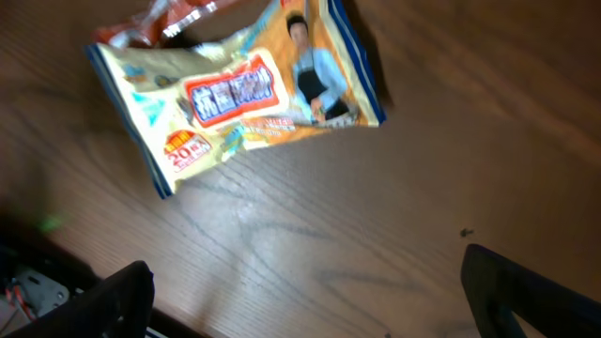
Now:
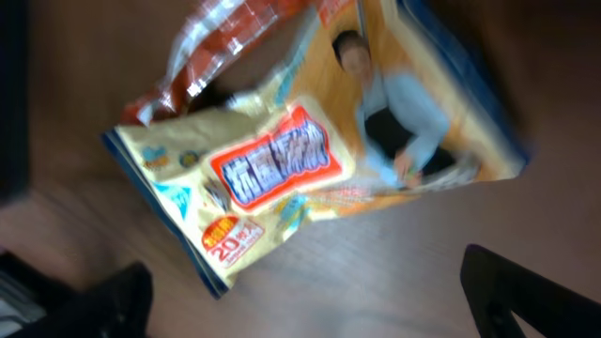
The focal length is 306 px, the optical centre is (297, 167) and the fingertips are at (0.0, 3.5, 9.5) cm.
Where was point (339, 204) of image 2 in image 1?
[270, 133]
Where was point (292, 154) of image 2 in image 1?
[245, 89]
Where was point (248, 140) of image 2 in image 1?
[215, 74]
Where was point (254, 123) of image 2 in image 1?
[217, 65]
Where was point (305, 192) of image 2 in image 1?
[250, 119]
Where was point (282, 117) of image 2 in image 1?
[243, 63]
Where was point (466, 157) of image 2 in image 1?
[354, 107]
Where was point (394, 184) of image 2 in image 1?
[310, 117]
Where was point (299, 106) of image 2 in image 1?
[258, 57]
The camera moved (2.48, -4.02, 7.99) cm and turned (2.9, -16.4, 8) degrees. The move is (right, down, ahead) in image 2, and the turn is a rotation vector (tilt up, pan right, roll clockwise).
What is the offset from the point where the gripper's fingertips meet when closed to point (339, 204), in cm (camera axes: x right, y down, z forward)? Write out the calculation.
In image 1: (270, 133)
Lens distortion: small
Corrected for the turn = (270, 133) rotated by (-2.9, 16.4, -8) degrees = (355, 146)
Parallax in y = 146 - 204 = -58 px
Pixels from centre = 146 - 167 = -21 px
Depth = (focal length * move down - pixels from centre * move ahead) / parallax = (306 * (-4.02) - (-21) * 7.99) / (-58) = (-1230.12 - (-167.79)) / (-58) = -1062.33 / (-58) = 18.3 cm
Right of the camera = (x - centre x) * depth / focal length = (339 - 297) * 18.3 / 306 = 2.5 cm
Down from the camera = (y - centre y) * depth / focal length = (204 - 167) * 18.3 / 306 = 2.2 cm
Offset = (right, down, depth) - fingertips = (2.5, 2.2, 18.3) - (0.0, 3.5, 9.5) = (2.5, -1.3, 8.8) cm
Between the fingers? no
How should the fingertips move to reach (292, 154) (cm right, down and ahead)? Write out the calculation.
In image 1: (245, 89)
Lens distortion: small
Corrected for the turn = (245, 89) rotated by (-2.9, 16.4, -8) degrees = (324, 108)
Parallax in y = 108 - 154 = -46 px
Pixels from centre = 108 - 167 = -59 px
Depth = (focal length * move down - pixels from centre * move ahead) / parallax = (306 * (-4.02) - (-59) * 7.99) / (-46) = (-1230.12 - (-471.41)) / (-46) = -758.71 / (-46) = 16.5 cm
Right of the camera = (x - centre x) * depth / focal length = (292 - 297) * 16.5 / 306 = -0.3 cm
Down from the camera = (y - centre y) * depth / focal length = (154 - 167) * 16.5 / 306 = -0.7 cm
Offset = (right, down, depth) - fingertips = (-0.3, -0.7, 16.5) - (0.0, 3.5, 9.5) = (-0.3, -4.2, 7.0) cm
Between the fingers? no
